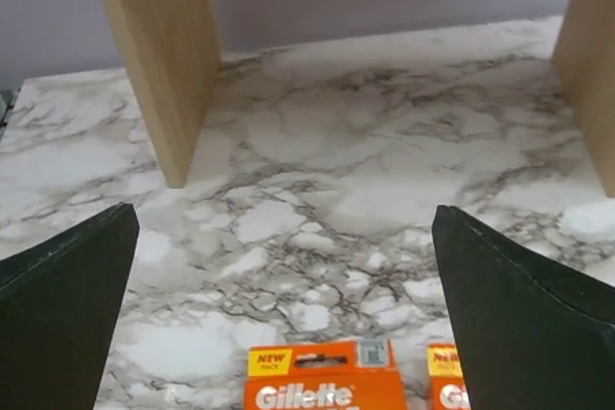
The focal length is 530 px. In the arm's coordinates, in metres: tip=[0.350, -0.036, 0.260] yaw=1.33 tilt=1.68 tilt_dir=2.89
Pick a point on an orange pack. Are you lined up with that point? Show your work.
Orange pack: pixel (325, 409)
Spot straight below the gripper: below the picture
Error right in the picture ≈ 0.004 m
Error up in the picture ≈ 0.031 m
Picture right, in the arm's axes = (cos(yaw), sin(yaw)) = (cos(1.33), sin(1.33)) = (0.238, 0.971)
Picture up, in the arm's axes = (-sin(yaw), cos(yaw)) = (-0.971, 0.238)
Move = error right · picture right + error up · picture up = 0.004 · (0.238, 0.971) + 0.031 · (-0.971, 0.238) = (-0.029, 0.011) m
Goal = tip + move = (0.350, -0.036) + (-0.029, 0.011) = (0.321, -0.025) m
Length of the move = √((-0.029)² + 0.011²) = 0.031 m
Lined up (within 0.02 m)? 0.031 ≥ 0.02, so no
